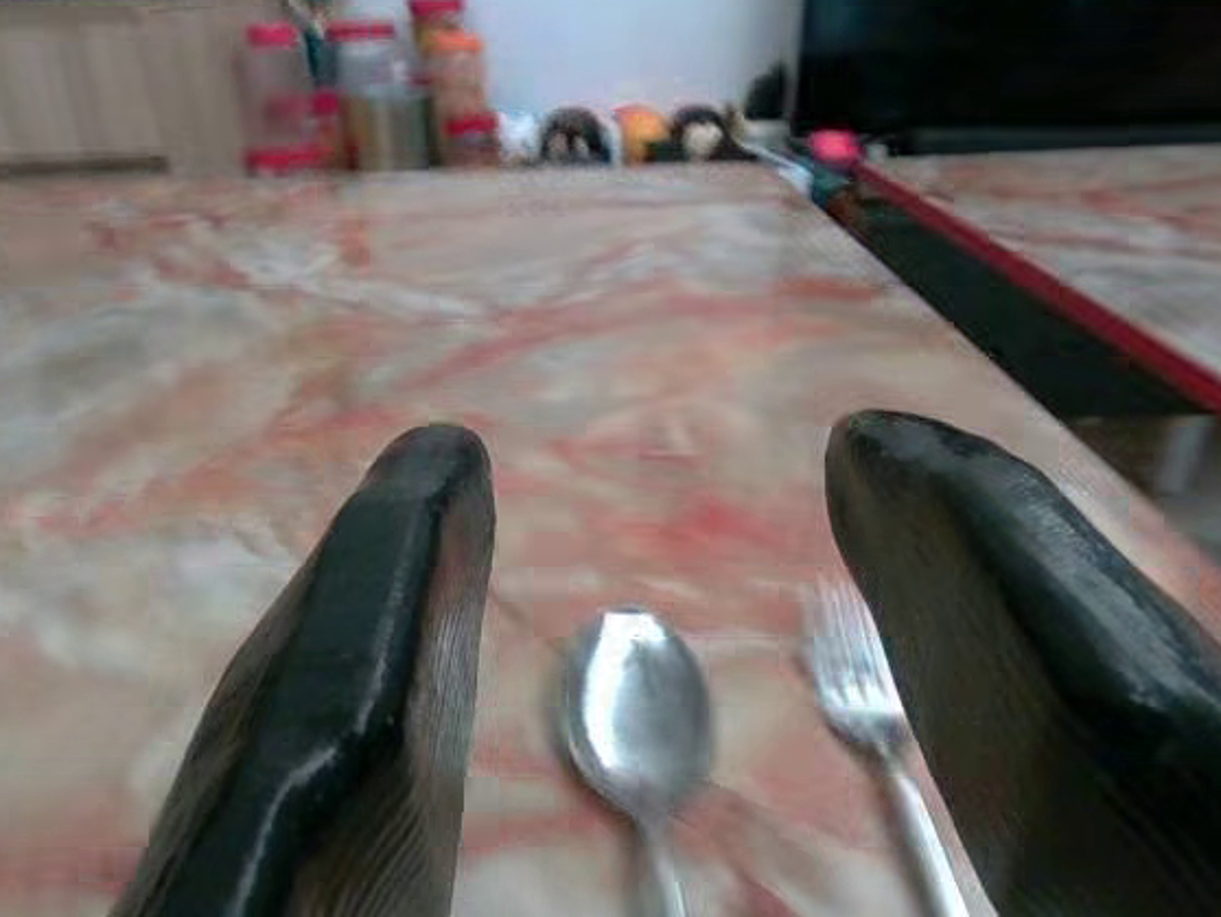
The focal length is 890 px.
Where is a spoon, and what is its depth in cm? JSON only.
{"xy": [635, 714], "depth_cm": 24.0}
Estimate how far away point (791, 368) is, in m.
0.467
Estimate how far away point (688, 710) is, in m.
0.245
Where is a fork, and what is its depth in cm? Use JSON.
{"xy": [858, 697], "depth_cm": 25.6}
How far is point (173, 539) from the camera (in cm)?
34.2
